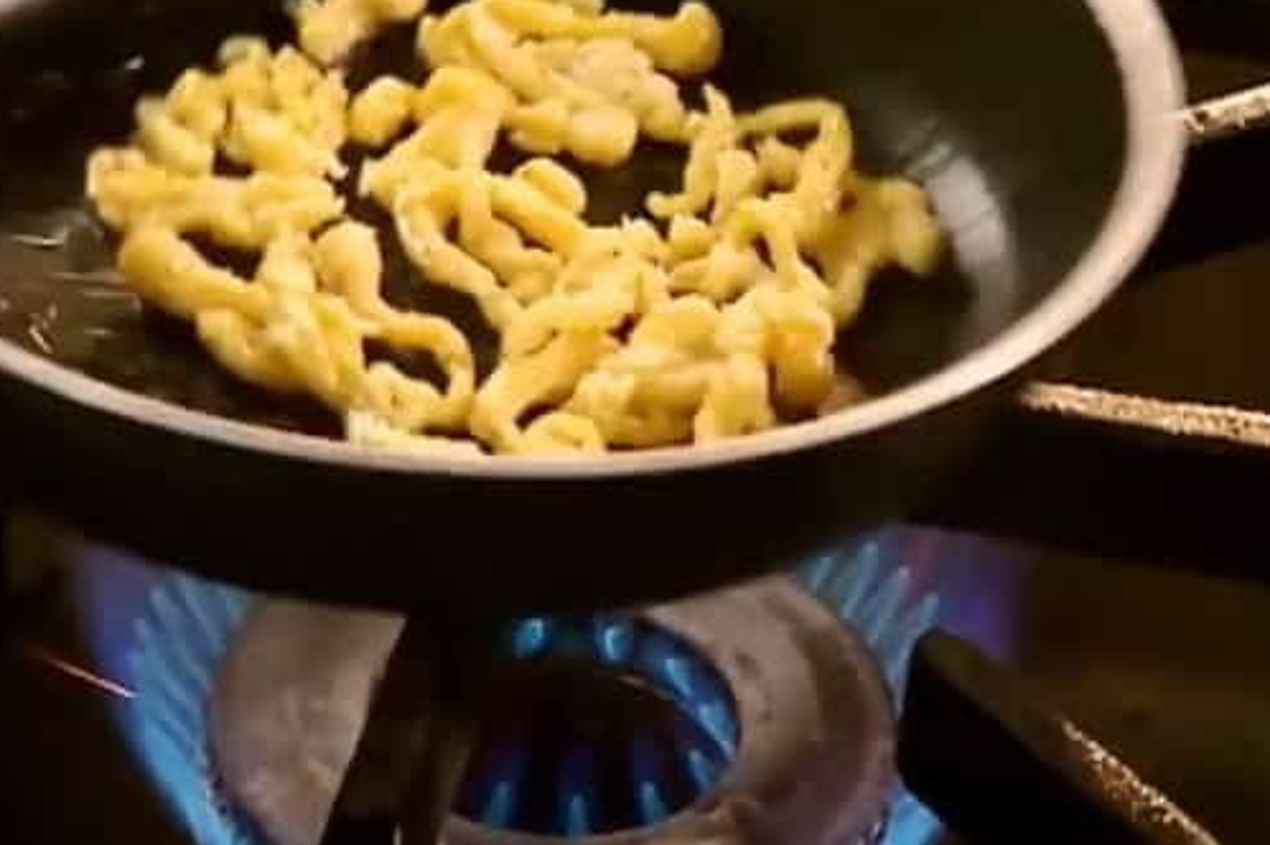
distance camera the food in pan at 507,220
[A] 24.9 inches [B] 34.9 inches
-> [B]
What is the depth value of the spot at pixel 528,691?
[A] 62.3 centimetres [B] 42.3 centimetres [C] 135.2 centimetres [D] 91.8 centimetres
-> [D]
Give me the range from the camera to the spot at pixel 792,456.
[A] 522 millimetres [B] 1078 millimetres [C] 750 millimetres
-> [C]
